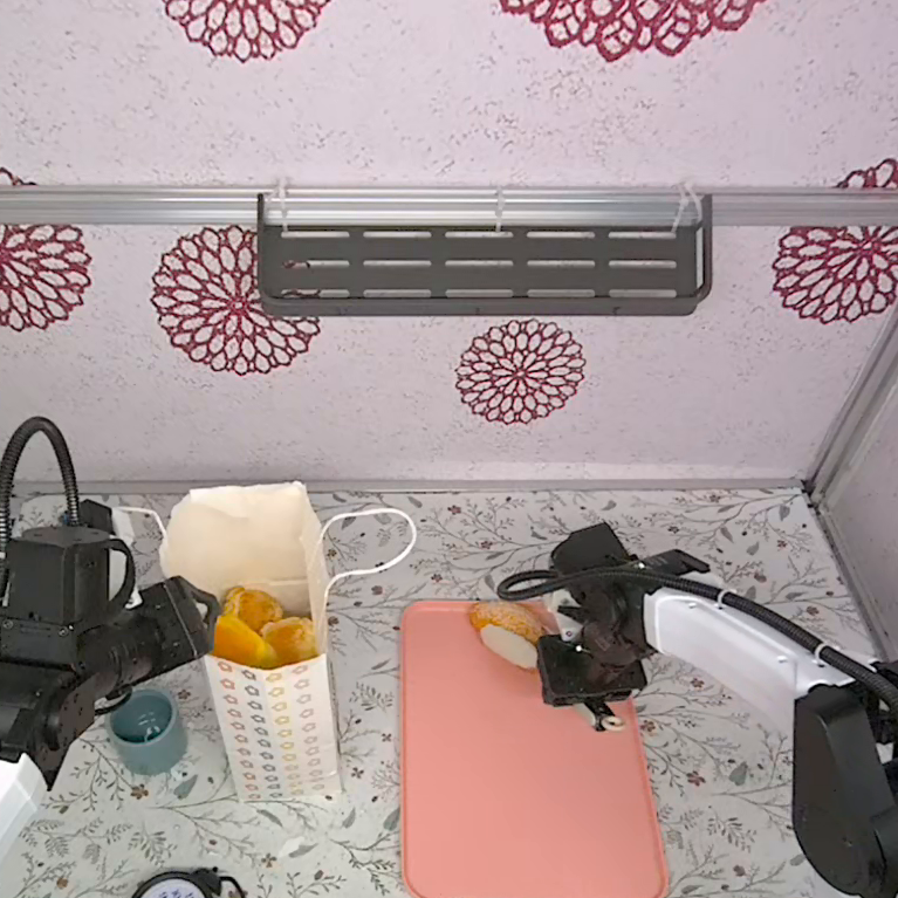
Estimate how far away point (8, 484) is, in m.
0.557
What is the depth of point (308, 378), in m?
1.151
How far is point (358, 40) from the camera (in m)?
0.838
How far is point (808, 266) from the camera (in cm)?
103.3
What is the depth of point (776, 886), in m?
0.880
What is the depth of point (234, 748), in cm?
84.9
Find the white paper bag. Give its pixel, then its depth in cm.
(221, 539), 90.4 cm
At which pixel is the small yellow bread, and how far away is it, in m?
(293, 639), 0.887 m
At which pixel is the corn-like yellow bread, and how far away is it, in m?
(254, 607), 0.960 m
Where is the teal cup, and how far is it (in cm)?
(150, 739), 90.6 cm
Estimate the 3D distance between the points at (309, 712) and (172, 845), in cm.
24.6
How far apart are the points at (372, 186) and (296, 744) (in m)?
0.597
